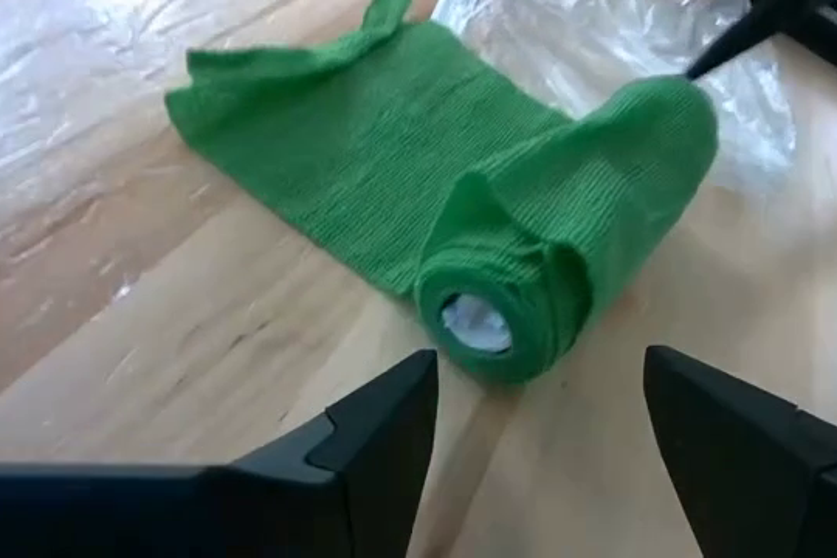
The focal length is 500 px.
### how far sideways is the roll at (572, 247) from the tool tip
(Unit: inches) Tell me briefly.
It's 0.3 inches to the right.

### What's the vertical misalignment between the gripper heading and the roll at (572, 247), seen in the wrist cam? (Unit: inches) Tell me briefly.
1.1 inches up in the wrist view.

